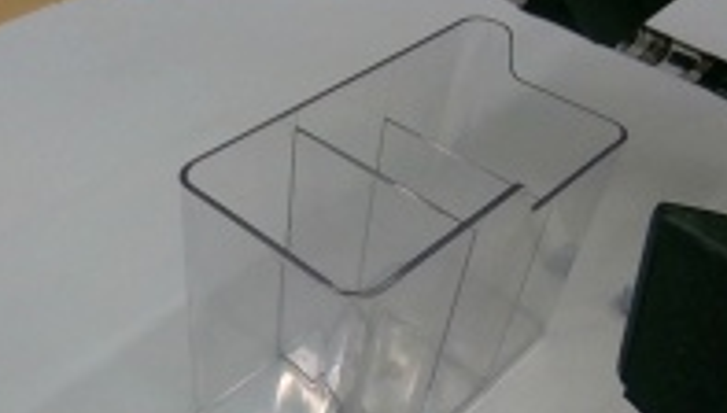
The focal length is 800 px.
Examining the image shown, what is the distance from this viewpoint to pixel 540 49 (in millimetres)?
474

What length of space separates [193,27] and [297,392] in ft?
1.02

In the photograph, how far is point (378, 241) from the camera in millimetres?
225

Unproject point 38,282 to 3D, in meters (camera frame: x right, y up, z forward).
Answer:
(-0.126, -0.029, 0.294)

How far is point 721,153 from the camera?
0.41m

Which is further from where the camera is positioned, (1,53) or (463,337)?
(1,53)

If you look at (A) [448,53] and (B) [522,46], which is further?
(B) [522,46]

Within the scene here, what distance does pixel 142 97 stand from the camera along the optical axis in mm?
399

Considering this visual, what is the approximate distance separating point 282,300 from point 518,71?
0.30 meters

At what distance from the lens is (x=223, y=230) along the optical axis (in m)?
0.18

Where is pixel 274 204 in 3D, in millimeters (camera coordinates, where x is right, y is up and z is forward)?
(-25, 0, 225)

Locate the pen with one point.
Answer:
(721, 68)

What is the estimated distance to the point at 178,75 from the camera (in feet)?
1.37

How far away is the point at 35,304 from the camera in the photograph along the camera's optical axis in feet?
0.94

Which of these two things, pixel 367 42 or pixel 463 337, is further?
pixel 367 42

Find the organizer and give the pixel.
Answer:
[396,267]

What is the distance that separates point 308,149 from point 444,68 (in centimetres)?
7.0

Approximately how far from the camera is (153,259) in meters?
0.31

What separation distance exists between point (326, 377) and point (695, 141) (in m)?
0.29
